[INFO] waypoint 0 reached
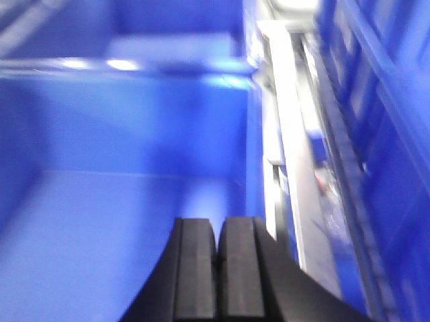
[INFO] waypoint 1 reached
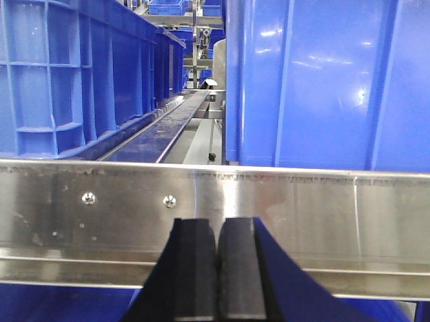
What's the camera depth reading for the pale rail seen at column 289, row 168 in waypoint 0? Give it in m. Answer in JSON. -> {"value_m": 0.515}
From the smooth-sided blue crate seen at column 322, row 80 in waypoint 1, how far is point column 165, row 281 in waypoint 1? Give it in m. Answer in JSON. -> {"value_m": 0.200}
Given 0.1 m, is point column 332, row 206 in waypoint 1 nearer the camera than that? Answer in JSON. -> {"value": false}
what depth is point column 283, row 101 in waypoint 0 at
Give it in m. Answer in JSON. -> {"value_m": 0.644}
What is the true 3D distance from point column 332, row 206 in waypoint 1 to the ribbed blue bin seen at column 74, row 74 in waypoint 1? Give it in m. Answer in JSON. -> {"value_m": 0.248}
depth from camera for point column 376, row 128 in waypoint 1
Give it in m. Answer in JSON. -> {"value_m": 0.242}
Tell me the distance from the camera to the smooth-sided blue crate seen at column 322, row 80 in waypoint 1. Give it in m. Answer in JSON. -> {"value_m": 0.241}
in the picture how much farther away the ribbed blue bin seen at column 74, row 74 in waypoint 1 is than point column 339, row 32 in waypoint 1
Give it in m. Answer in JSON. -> {"value_m": 0.074}
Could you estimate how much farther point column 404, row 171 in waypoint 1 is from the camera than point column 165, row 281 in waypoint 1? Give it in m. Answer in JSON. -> {"value_m": 0.171}
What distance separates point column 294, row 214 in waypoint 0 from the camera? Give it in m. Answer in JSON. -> {"value_m": 0.450}
